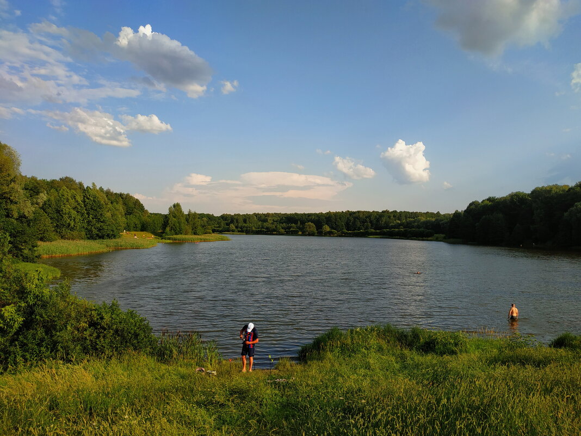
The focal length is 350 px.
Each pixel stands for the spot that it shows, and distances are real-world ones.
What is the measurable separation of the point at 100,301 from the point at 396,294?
25.4 meters

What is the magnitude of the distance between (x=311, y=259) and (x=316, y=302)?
37.9 m

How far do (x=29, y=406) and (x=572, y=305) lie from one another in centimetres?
3574

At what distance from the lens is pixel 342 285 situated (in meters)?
37.6

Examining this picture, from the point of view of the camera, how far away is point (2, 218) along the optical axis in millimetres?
34281

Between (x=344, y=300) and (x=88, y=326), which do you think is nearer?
(x=88, y=326)

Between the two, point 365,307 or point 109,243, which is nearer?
point 365,307

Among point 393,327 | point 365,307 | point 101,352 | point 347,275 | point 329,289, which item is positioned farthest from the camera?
point 347,275

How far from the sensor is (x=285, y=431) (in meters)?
6.19

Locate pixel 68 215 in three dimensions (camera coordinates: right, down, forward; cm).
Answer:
(-4976, -61, 7919)

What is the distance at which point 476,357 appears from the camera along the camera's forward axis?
12.8m

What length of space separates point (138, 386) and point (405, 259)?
209 feet

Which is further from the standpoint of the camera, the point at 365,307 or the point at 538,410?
the point at 365,307

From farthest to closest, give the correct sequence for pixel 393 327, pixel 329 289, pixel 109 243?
1. pixel 109 243
2. pixel 329 289
3. pixel 393 327

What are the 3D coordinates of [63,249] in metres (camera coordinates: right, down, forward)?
(-38.82, 5.31, 60.44)

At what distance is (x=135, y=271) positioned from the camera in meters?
46.1

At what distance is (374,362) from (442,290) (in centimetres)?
2672

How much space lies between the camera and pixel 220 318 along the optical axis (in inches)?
930

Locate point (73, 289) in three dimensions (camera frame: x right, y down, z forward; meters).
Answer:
(-19.42, 6.37, 31.53)

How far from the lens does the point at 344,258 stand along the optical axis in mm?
69250

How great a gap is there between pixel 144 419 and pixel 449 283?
39.4 metres

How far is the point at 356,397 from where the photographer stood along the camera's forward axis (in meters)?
7.47

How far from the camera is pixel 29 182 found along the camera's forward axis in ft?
260
